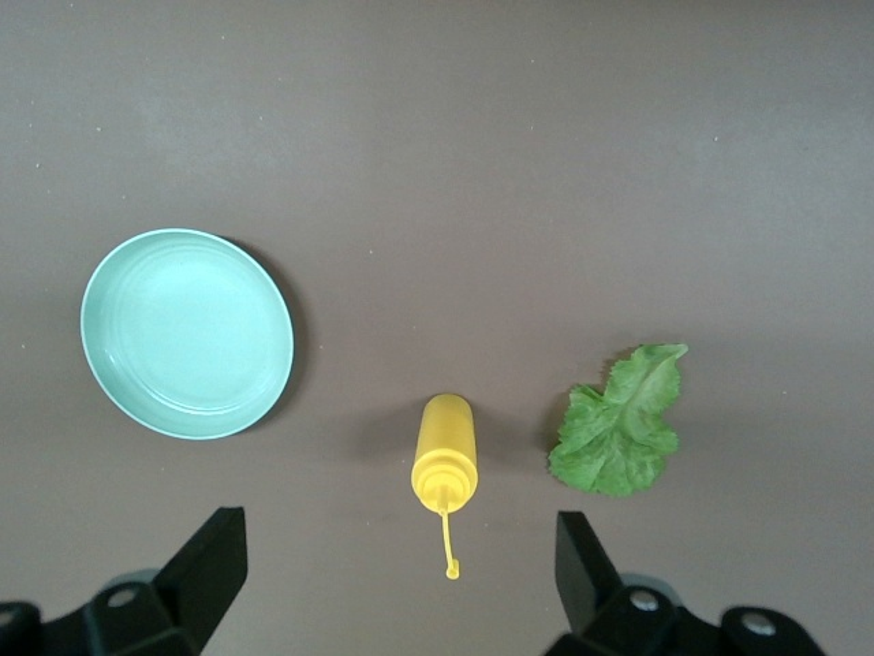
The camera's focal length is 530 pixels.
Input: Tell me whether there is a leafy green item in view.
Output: Yes, there is.
Input: How far above or below the gripper's pointing line is the mint green plate at (187, 332) in the wrist camera image, in m? No need to be exact.
Output: up: 0.02
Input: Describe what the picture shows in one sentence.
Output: A mint green plate, a yellow squeeze bottle and a green lettuce leaf lie on a plain grayish-brown surface, with two black gripper fingers at the bottom edge.
Input: Does reaching the green lettuce leaf at (622, 421) mean moving the hand left or right?
Output: right
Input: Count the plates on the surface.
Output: There is one plate.
